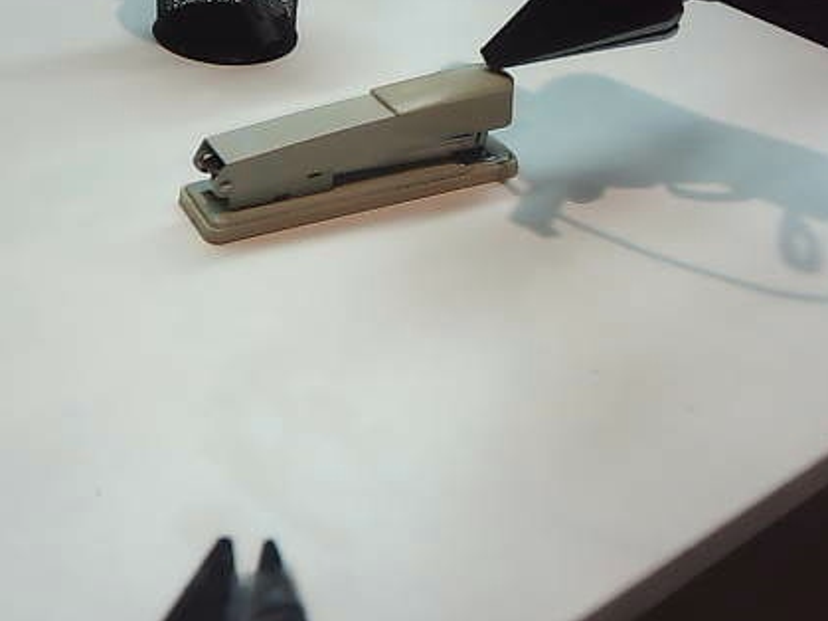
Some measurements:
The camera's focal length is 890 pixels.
approx. length of the stapler located at <408, 141> = 0.146 m
